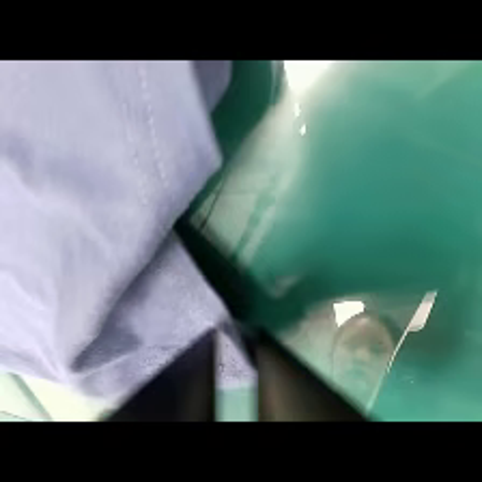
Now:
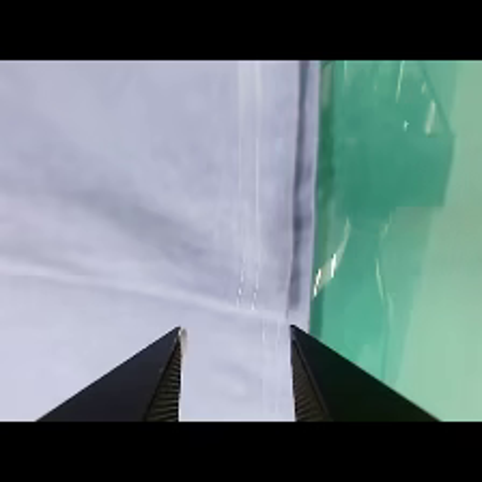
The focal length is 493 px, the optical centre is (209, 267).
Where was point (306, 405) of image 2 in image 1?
on the gripper
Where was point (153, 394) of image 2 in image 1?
on the gripper
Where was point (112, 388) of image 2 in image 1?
on the gripper
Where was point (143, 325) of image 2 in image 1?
out of view
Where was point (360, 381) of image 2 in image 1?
on the gripper
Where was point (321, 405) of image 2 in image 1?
on the gripper
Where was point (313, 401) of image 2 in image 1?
on the gripper
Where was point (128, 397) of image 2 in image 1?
on the gripper
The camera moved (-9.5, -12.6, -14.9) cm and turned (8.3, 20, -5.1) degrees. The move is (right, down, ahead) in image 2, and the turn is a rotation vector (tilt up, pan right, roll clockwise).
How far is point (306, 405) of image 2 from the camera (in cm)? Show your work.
Match in image 1: it moves with the camera, so can't triangulate
Depth by eye ~ 14.5 cm
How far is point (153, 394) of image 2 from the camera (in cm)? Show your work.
Match in image 1: it moves with the camera, so can't triangulate
Depth by eye ~ 12.8 cm
